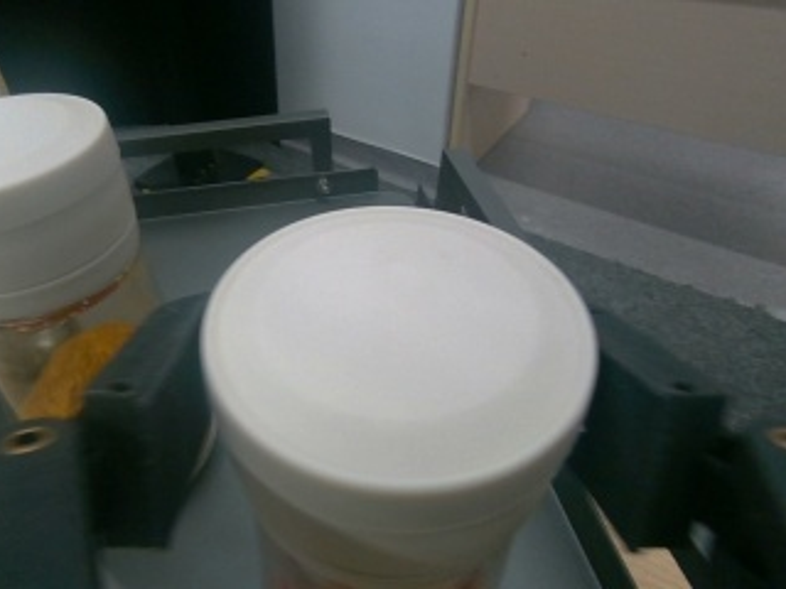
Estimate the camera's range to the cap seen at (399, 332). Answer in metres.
0.083m
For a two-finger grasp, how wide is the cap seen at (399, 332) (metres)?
0.057m
